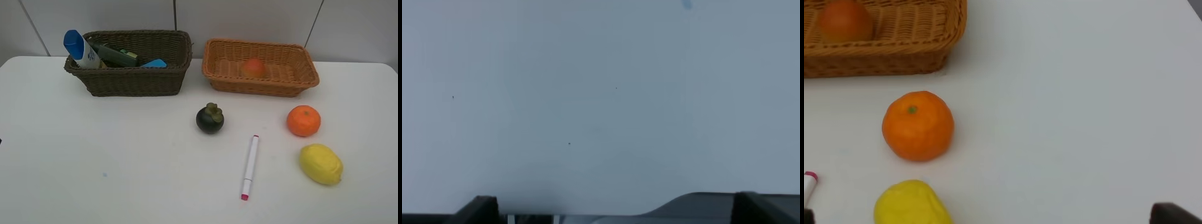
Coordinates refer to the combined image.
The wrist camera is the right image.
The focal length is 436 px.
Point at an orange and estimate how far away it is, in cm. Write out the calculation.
Pixel: (917, 126)
Endpoints: (899, 98), (938, 155)
Apparent span = sqrt((938 - 899)^2 + (155 - 98)^2) = 69 px
True span: about 6.9 cm
Depth = focal length * true span / apparent span = 436 * 6.9 / 69 = 43.6 cm
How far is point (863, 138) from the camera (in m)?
0.482
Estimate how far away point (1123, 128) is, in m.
0.462
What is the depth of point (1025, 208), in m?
0.407
